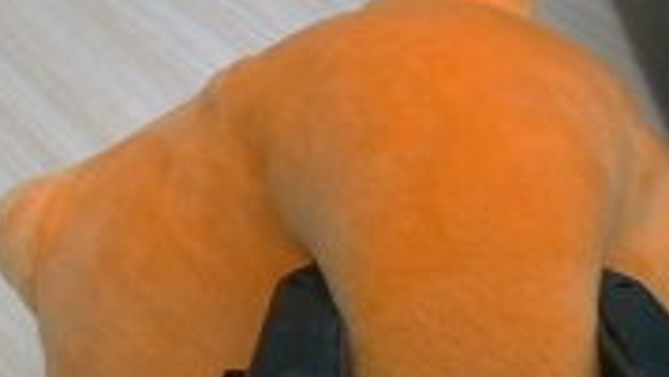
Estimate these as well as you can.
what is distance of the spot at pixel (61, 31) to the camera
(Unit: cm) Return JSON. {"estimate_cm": 30.1}
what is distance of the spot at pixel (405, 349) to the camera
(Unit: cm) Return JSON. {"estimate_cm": 7.9}
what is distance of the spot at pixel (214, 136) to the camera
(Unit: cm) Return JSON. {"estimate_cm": 12.2}
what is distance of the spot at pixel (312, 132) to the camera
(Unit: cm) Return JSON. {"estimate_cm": 9.9}
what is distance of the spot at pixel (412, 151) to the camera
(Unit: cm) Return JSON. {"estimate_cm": 8.9}
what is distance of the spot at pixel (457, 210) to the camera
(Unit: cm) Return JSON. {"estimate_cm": 8.5}
